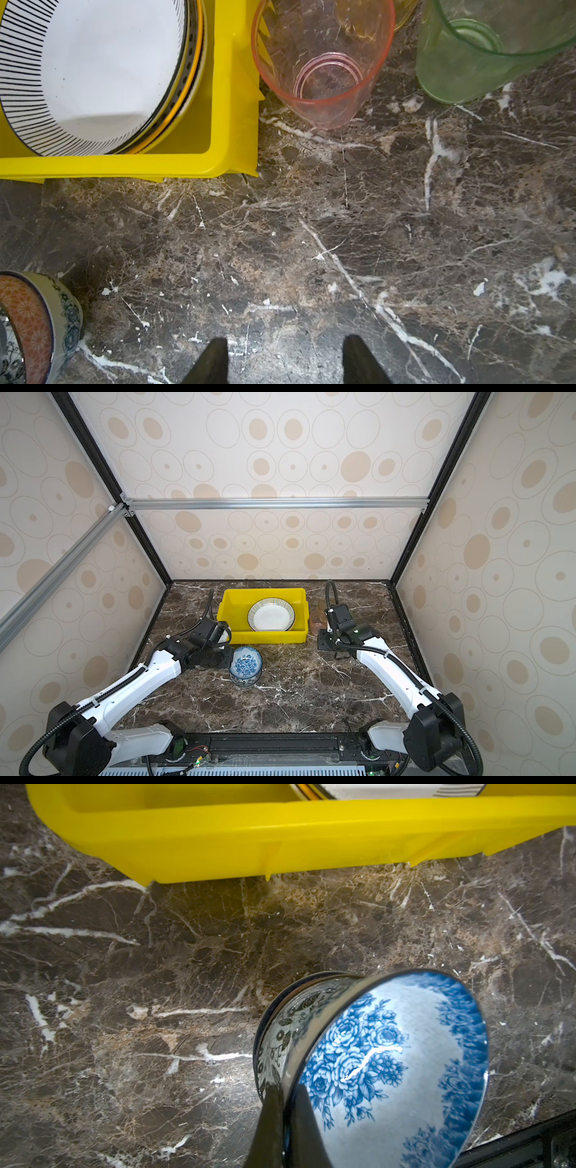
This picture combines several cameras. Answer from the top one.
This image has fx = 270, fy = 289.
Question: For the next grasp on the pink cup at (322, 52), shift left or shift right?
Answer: Right.

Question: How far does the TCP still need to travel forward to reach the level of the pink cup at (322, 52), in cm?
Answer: 20.8 cm.

